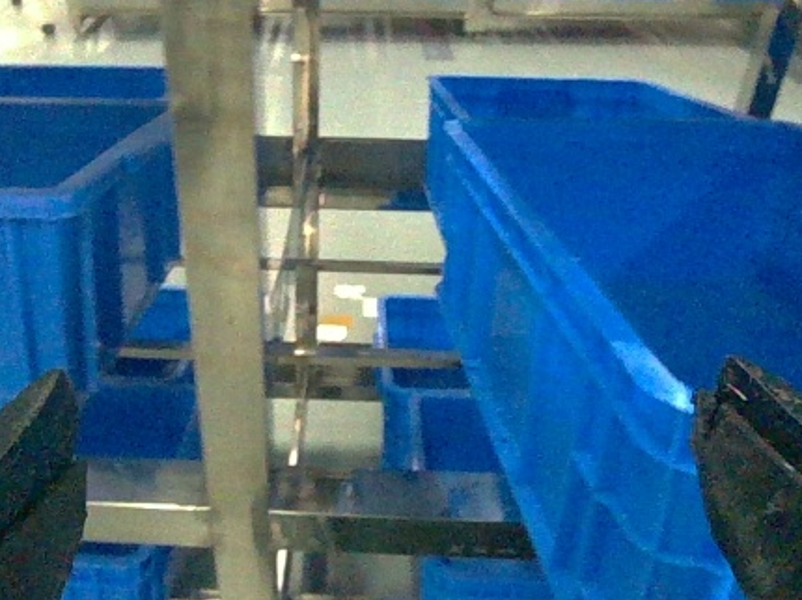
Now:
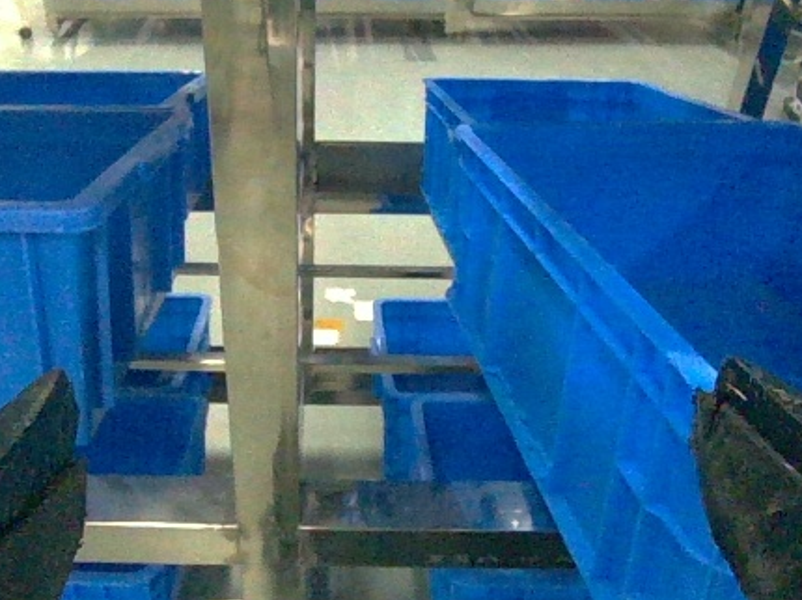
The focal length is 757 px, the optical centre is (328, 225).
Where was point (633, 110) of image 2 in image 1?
[637, 109]
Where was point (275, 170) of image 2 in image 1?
[236, 159]
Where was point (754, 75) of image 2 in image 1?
[763, 75]
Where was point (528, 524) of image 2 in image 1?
[500, 514]
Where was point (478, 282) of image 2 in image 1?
[463, 277]
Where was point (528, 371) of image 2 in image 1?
[504, 364]
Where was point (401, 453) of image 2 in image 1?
[398, 446]
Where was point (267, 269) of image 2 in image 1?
[232, 256]
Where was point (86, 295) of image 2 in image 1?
[71, 281]
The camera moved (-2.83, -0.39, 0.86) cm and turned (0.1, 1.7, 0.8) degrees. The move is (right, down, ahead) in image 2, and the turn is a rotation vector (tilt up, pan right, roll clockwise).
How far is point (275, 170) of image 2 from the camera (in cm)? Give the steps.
Same point in image 1: (236, 159)
Lens distortion: small
Without the rotation = (236, 159) rotated by (-0.1, -1.7, -0.8) degrees = (212, 162)
Parallax in x = 212 - 275 = -63 px
Pixels from centre = 212 - 328 = -116 px
Depth = (focal length * move right - pixels from centre * move ahead) / parallax = (757 * (-2.83) - (-116) * 0.86) / (-63) = (-2142.31 - (-99.76)) / (-63) = -2042.55 / (-63) = 32.4 cm
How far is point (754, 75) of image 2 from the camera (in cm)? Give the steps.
Same point in image 1: (763, 75)
Lens distortion: small
Without the rotation = (763, 75) rotated by (-0.1, -1.7, -0.8) degrees = (731, 73)
Parallax in x = 731 - 754 = -23 px
Pixels from centre = 731 - 328 = 403 px
Depth = (focal length * move right - pixels from centre * move ahead) / parallax = (757 * (-2.83) - 403 * 0.86) / (-23) = (-2142.31 - 346.58) / (-23) = -2488.89 / (-23) = 108.2 cm
